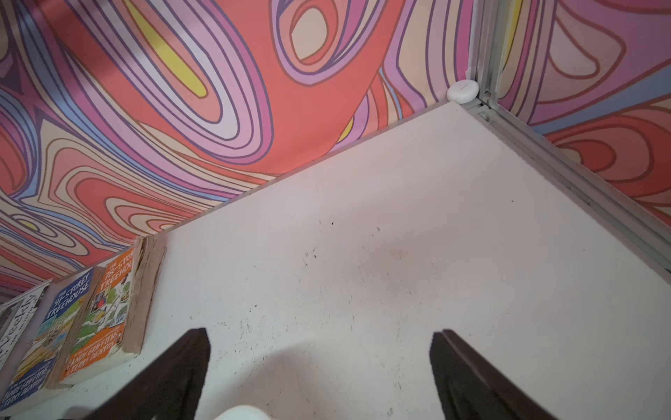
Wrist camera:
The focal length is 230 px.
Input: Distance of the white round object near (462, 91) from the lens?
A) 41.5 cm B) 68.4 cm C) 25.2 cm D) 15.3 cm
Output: A) 41.5 cm
